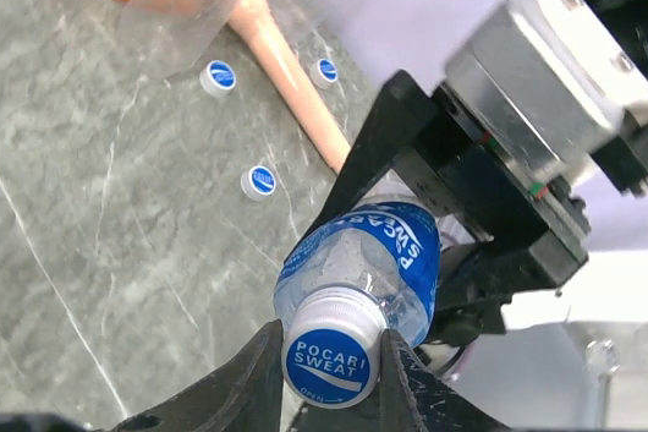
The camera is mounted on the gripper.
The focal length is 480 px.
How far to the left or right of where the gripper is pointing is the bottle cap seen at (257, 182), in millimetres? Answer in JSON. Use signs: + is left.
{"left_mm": 89}
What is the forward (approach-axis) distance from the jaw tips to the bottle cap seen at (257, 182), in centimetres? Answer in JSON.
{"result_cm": 26.8}
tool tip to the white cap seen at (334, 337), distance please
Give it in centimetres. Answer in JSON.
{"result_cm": 1.7}
